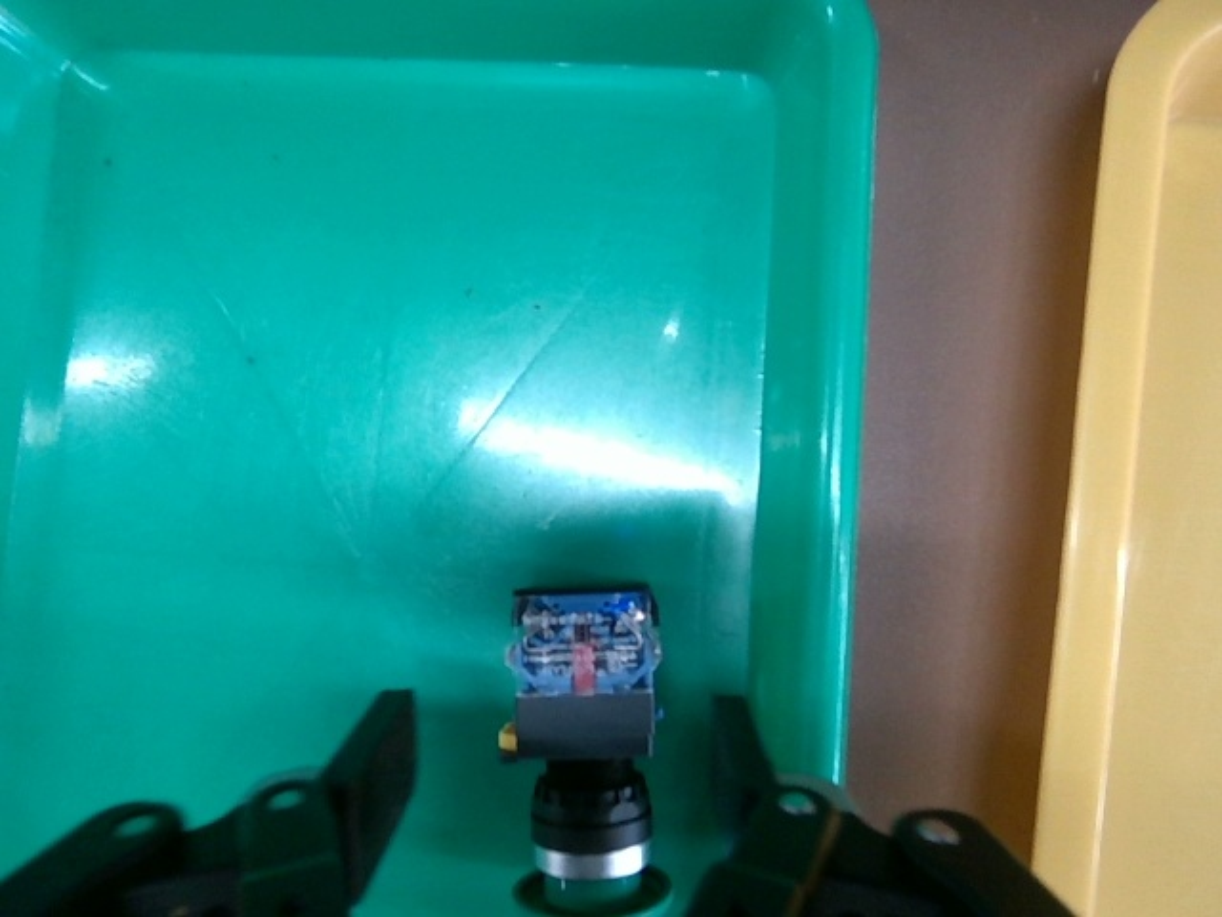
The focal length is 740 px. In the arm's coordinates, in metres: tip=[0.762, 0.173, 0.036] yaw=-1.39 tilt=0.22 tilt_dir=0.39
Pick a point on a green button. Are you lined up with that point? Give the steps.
Green button: at (583, 736)
Going straight down, the gripper lands at: (571, 719)
Error right in the picture: about 0.003 m
Error up in the picture: about -0.004 m
Picture right, in the arm's axes = (cos(yaw), sin(yaw)) = (cos(-1.39), sin(-1.39)) = (0.180, -0.984)
Picture up, in the arm's axes = (-sin(yaw), cos(yaw)) = (0.984, 0.180)
Move = error right * picture right + error up * picture up = 0.003 * (0.180, -0.984) + (-0.004) * (0.984, 0.180) = (-0.003, -0.004) m
New position = tip + move = (0.762, 0.173) + (-0.003, -0.004) = (0.759, 0.169) m
Distance to move = sqrt((-0.003)^2 + (-0.004)^2) = 0.005 m
Lined up (within 0.02 m)? 0.005 < 0.02, so yes
